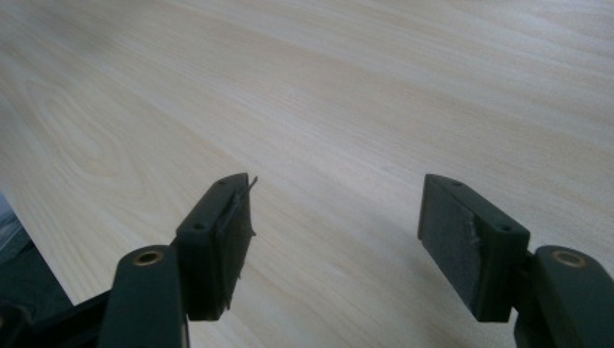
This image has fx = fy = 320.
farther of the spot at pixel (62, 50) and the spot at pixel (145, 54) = spot at pixel (62, 50)
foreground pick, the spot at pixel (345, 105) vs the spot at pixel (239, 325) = spot at pixel (239, 325)
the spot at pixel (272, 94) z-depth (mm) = 186
